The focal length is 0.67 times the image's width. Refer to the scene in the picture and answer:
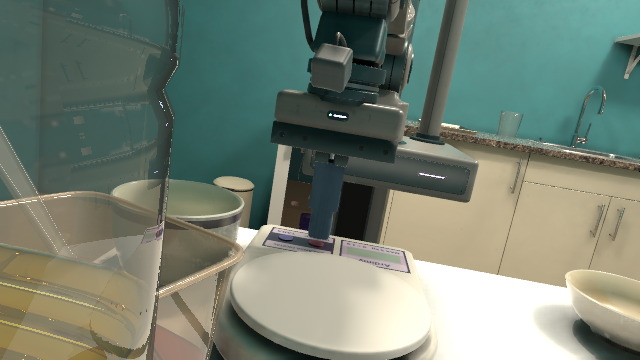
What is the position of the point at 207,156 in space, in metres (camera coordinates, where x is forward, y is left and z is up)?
(2.847, 0.737, 0.154)

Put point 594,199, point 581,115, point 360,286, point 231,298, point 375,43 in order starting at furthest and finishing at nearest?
point 581,115
point 594,199
point 375,43
point 360,286
point 231,298

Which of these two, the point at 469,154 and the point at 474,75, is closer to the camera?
the point at 469,154

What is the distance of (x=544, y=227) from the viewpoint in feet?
7.09

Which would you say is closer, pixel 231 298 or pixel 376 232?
pixel 231 298

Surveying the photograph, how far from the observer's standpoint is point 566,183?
6.925 feet

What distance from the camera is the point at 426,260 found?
7.382 ft

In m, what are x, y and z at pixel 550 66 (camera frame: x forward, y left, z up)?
(2.555, -1.355, 0.667)

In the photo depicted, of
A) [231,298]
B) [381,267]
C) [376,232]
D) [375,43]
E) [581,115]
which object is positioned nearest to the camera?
[231,298]

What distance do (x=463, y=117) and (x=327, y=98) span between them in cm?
246.7

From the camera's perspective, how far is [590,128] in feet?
8.54

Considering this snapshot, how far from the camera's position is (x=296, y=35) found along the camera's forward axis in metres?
2.65

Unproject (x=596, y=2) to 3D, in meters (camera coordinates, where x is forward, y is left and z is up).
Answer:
(2.467, -1.569, 1.007)

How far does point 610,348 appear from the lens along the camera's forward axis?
37.1 cm

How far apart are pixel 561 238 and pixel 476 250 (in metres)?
0.41

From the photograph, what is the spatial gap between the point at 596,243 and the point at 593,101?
3.001 feet

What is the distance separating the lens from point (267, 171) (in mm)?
2831

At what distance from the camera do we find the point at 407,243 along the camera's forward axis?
7.352 ft

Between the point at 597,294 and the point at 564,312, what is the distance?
0.129 feet

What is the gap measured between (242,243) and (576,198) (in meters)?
2.13

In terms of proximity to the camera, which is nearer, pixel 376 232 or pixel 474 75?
pixel 376 232

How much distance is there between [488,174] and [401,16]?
1.54 meters

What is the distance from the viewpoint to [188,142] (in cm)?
283.9
